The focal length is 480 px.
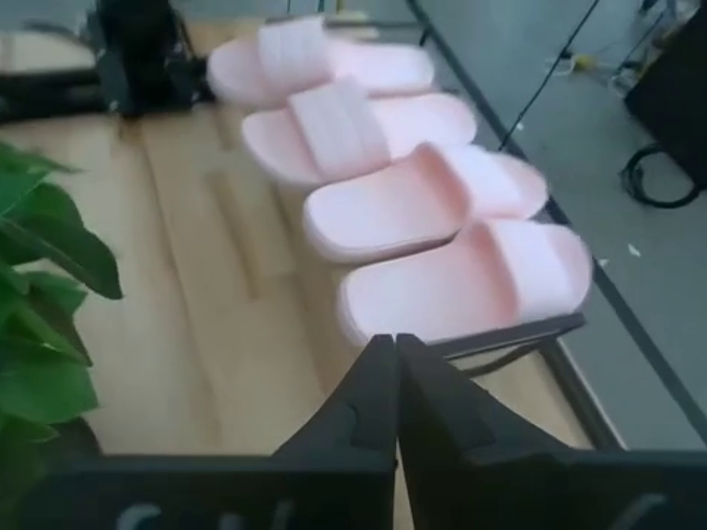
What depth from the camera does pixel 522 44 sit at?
99.64 inches

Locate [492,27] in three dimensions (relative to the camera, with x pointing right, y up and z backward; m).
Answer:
(0.750, 1.283, -2.567)

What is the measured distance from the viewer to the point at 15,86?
58.9cm

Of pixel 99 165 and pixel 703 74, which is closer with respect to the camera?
pixel 99 165

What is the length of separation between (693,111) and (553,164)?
0.681 m

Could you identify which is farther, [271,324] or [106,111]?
[106,111]

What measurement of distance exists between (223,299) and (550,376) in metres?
0.404

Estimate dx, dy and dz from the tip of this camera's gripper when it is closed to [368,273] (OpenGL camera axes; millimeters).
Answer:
(2, 12, -285)

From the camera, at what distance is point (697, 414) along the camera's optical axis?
5.179 feet

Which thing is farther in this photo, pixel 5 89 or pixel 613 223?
pixel 613 223

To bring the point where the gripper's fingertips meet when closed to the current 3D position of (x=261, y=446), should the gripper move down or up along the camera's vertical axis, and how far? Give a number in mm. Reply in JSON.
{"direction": "down", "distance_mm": 164}

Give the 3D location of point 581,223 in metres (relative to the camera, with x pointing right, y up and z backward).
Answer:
(0.922, 0.170, -1.929)

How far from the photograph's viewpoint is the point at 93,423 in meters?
0.460

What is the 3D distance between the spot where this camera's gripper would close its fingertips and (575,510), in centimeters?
7.2

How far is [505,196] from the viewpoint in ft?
1.450

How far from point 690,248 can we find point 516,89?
105.2 cm

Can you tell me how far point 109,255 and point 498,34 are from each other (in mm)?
2802

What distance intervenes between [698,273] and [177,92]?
207.2 cm

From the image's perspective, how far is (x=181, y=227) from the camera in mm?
590

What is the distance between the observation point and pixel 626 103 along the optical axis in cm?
239.4

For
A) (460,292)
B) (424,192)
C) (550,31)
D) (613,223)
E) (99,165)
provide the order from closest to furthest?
1. (460,292)
2. (424,192)
3. (99,165)
4. (613,223)
5. (550,31)

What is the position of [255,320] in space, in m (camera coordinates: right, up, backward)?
(-0.112, -0.063, -0.547)

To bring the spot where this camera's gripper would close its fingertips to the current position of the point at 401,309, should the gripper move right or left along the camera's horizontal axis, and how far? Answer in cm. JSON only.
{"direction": "right", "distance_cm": 2.8}

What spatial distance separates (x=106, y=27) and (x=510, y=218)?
545 mm

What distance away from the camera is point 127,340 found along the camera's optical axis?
506 mm

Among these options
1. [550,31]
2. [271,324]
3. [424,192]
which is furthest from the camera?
[550,31]

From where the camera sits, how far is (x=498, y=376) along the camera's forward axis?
0.569 meters
